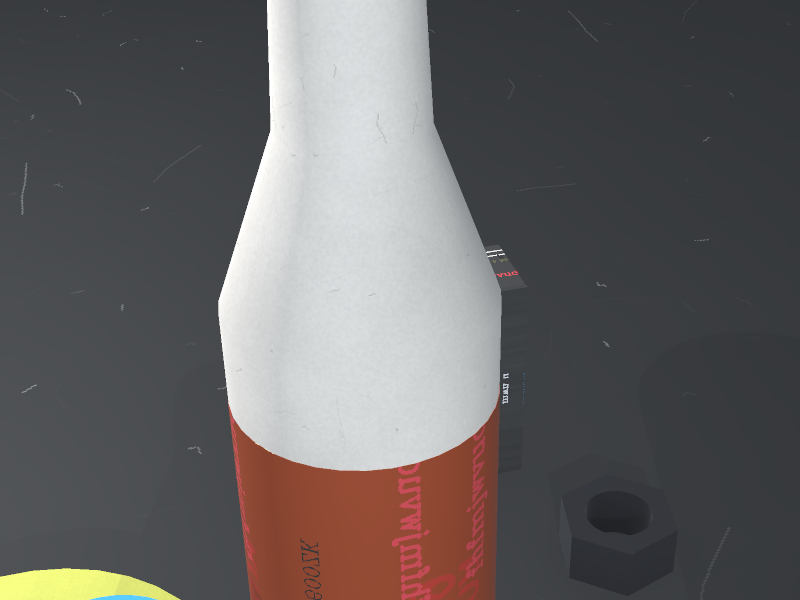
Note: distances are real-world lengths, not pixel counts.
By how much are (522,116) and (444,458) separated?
44.4cm

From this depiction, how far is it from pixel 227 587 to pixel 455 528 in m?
0.139

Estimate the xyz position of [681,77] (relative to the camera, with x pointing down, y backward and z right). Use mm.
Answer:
(-125, -729, 158)

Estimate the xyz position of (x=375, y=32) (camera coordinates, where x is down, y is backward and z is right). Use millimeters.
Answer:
(-47, -230, -4)

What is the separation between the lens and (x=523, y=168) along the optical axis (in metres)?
0.636

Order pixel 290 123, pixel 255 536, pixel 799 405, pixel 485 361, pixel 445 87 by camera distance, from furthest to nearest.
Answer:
pixel 445 87 → pixel 799 405 → pixel 255 536 → pixel 485 361 → pixel 290 123

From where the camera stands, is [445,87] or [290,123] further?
[445,87]

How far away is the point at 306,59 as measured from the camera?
23.3 cm

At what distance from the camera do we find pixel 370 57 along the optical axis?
23.2 cm

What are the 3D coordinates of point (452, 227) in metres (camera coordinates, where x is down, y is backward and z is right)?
(-0.014, -0.254, 0.010)

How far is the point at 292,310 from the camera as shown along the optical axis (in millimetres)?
250

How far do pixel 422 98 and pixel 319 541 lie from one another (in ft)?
0.316

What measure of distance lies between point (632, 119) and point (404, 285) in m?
0.460

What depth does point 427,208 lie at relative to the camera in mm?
249

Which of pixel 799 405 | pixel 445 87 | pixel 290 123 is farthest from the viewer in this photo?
pixel 445 87

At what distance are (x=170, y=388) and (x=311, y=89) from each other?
269mm

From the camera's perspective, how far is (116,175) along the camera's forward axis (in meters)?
0.639

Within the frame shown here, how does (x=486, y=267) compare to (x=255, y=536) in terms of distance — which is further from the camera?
(x=255, y=536)

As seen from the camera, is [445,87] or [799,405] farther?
[445,87]

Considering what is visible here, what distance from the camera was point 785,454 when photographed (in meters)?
0.444

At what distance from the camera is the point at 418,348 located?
0.251 m

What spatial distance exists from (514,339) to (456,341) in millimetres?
157

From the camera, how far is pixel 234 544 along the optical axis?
412mm
